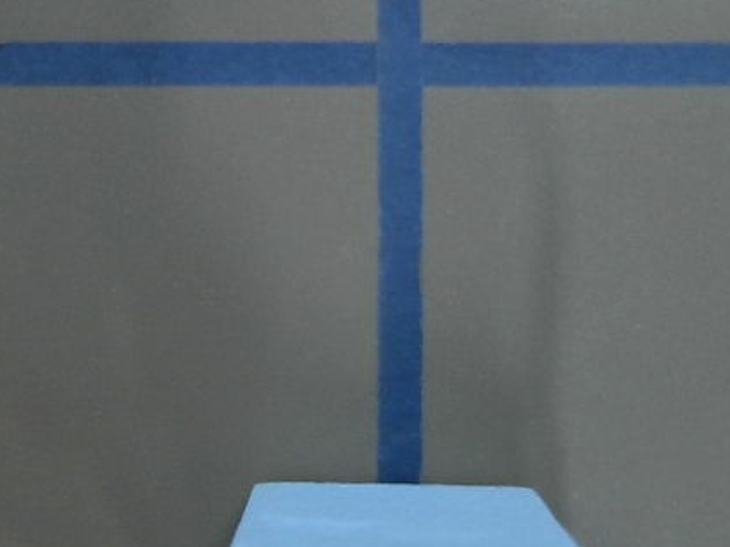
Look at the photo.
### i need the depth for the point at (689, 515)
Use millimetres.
180mm.

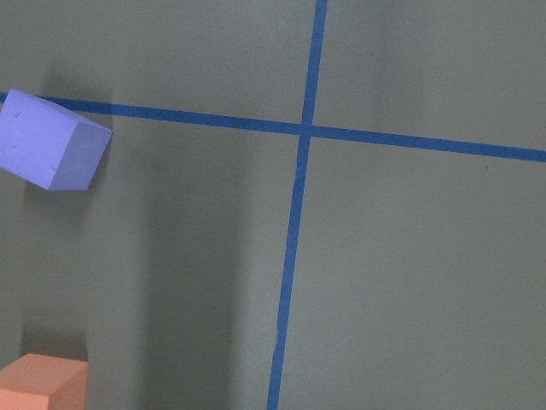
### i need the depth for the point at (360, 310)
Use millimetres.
362mm.

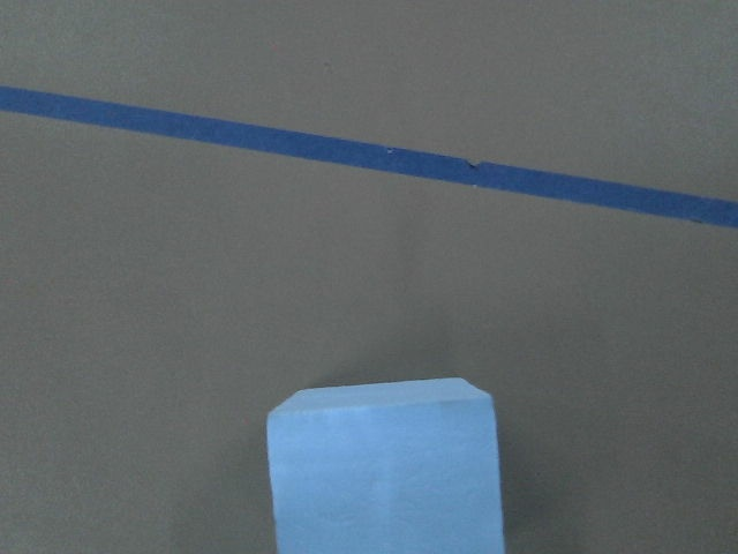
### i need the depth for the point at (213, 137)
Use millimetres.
210mm.

